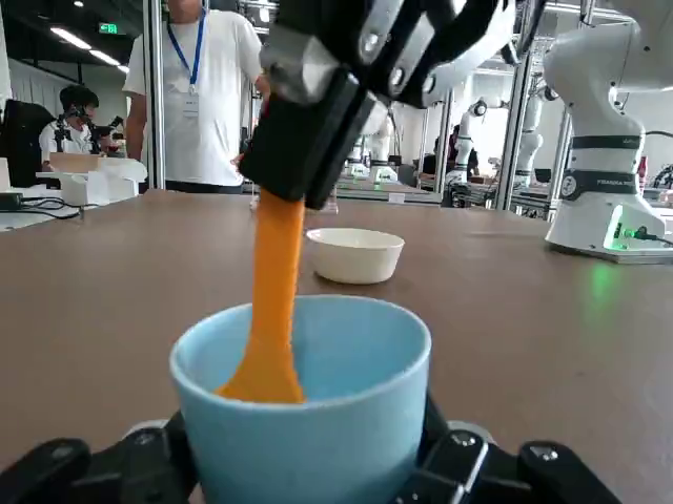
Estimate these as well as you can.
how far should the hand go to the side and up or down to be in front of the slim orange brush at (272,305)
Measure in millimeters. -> left: 9 mm / up: 42 mm
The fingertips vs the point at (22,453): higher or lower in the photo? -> higher
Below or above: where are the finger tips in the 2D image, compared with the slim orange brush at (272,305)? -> below
